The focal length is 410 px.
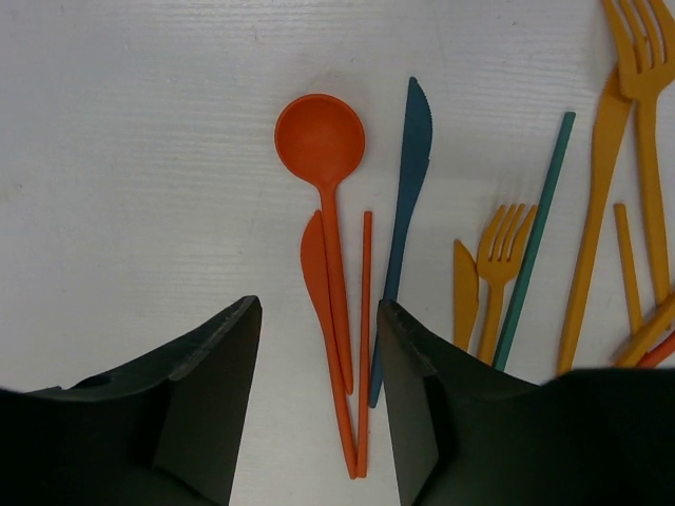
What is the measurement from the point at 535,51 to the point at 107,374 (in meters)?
0.200

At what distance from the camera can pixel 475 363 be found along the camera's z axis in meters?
0.087

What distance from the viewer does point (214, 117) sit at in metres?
0.195

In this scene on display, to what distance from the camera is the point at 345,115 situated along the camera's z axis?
0.586 feet

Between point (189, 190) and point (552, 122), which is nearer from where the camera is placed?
point (552, 122)

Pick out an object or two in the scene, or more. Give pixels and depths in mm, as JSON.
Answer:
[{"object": "red spoon", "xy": [320, 137], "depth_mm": 184}, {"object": "teal knife", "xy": [411, 190], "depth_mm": 205}, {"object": "red knife", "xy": [314, 264], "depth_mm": 222}]

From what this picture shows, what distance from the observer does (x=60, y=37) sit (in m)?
0.185

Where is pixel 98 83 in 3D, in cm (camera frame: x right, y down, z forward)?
(-11.0, -8.3, 19.2)

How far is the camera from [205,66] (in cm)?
18.7

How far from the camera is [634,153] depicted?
192 mm

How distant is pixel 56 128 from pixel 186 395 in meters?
0.188

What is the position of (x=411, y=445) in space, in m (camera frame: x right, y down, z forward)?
(0.016, 0.038, 0.084)

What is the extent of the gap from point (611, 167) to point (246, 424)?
25.6 centimetres

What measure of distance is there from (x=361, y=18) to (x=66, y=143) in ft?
0.508

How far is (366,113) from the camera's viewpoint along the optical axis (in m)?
0.191

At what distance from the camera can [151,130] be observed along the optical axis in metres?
0.199

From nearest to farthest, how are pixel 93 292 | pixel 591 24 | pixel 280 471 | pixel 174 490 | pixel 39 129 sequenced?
pixel 174 490 < pixel 591 24 < pixel 39 129 < pixel 93 292 < pixel 280 471

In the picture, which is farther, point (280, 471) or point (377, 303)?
point (280, 471)
